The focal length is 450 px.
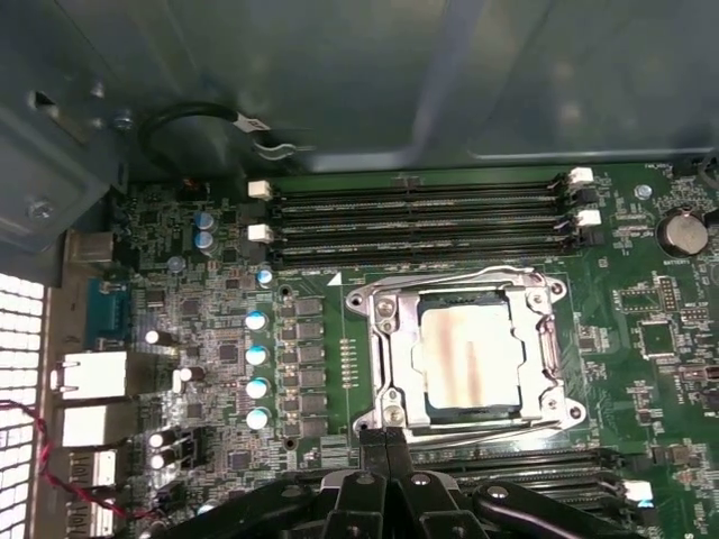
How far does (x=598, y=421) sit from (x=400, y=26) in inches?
7.13

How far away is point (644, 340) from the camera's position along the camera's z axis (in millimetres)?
206

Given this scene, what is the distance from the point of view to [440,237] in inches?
8.26

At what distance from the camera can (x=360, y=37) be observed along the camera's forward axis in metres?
0.13

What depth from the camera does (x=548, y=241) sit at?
0.688ft

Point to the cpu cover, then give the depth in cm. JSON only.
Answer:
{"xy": [396, 357], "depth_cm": 19.5}

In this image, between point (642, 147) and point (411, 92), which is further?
point (642, 147)

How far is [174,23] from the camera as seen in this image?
124 mm

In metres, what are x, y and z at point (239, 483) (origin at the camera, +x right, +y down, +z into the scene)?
(-0.049, 0.088, 0.187)

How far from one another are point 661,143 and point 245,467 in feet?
0.79

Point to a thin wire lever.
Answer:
(451, 277)

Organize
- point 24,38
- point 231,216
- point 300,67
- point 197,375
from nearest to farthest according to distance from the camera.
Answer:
point 24,38, point 300,67, point 197,375, point 231,216

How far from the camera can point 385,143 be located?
0.20 m

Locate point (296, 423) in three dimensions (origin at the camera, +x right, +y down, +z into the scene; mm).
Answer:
(-26, 64, 192)

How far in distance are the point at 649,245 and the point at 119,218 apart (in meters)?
0.25

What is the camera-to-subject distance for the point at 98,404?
0.541 ft

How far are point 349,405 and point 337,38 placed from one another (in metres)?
0.14

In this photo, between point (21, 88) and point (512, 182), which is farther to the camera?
point (512, 182)

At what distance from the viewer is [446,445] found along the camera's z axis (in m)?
0.19
